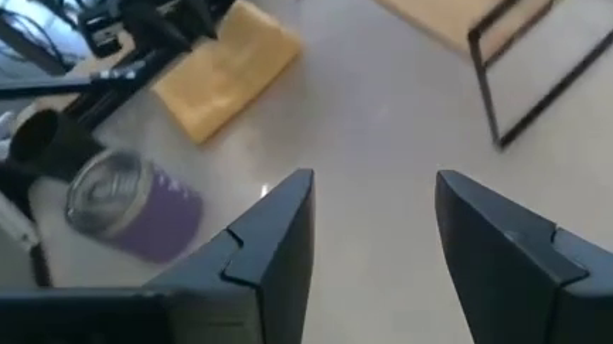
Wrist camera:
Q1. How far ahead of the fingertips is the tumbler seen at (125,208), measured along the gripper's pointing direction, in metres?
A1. 0.302m

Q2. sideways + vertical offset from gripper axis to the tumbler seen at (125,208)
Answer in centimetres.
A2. left: 23.2cm, down: 19.9cm

